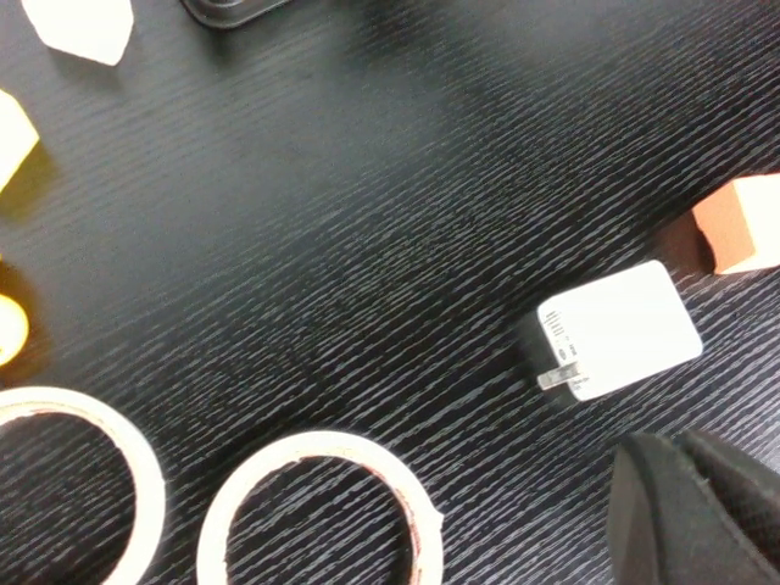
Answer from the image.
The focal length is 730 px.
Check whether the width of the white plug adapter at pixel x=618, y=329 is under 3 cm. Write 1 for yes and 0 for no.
0

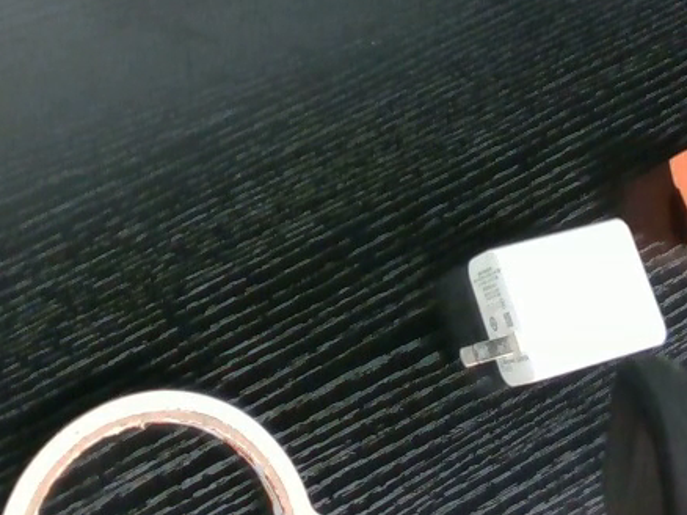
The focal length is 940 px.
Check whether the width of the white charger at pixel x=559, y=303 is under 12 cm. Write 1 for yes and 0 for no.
1

